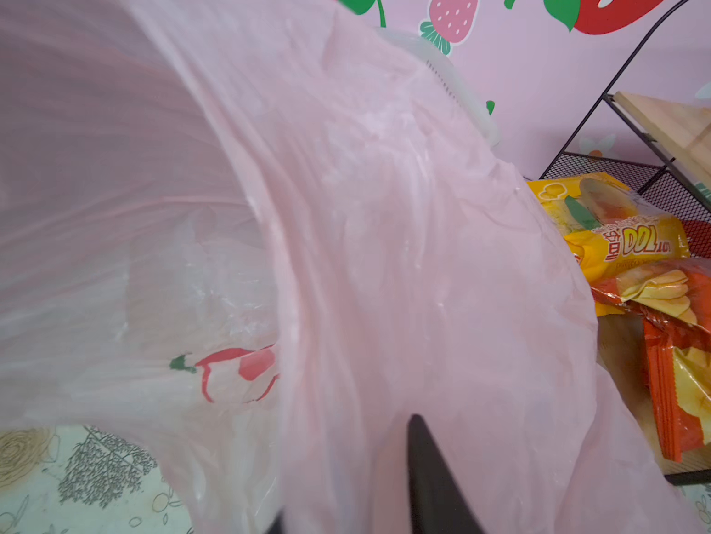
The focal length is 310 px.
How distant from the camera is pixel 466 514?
0.199 ft

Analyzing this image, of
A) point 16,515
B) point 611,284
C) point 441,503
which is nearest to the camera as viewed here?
point 441,503

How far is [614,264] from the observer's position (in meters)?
0.264

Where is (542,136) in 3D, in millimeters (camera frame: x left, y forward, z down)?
(-290, 454, -189)

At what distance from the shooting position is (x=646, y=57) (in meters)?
0.352

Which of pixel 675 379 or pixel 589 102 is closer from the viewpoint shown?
pixel 675 379

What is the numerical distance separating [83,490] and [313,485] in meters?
0.224

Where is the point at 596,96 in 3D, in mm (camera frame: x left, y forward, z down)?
(-331, 396, -219)

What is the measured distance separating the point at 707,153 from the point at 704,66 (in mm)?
214

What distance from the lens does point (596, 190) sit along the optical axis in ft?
1.048

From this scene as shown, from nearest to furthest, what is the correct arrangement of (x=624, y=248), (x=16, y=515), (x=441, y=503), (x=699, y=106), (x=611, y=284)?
(x=441, y=503)
(x=16, y=515)
(x=611, y=284)
(x=624, y=248)
(x=699, y=106)

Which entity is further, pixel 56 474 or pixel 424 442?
pixel 56 474

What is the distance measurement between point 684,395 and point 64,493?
409 millimetres

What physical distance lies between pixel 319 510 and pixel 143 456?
21.3 centimetres

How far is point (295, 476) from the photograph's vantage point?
0.237 ft

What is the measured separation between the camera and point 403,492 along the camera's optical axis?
0.247ft

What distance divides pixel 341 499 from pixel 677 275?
0.289m

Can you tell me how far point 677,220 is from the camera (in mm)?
288

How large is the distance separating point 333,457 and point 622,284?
0.266 m

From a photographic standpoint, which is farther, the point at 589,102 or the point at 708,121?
the point at 589,102

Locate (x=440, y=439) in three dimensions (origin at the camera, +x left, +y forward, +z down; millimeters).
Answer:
(-27, 98, 51)

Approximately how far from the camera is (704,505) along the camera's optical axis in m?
0.242

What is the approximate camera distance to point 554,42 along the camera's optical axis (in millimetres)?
382
